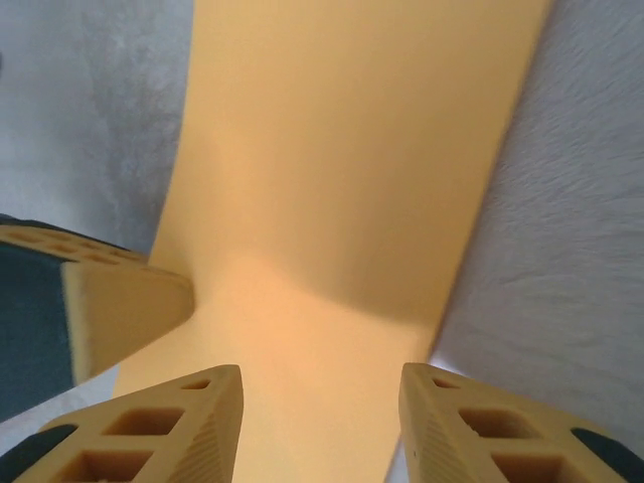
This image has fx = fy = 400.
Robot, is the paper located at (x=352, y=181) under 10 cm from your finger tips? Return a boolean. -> true
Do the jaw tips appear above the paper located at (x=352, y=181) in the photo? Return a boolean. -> false
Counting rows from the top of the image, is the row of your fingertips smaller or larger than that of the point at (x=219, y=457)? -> smaller
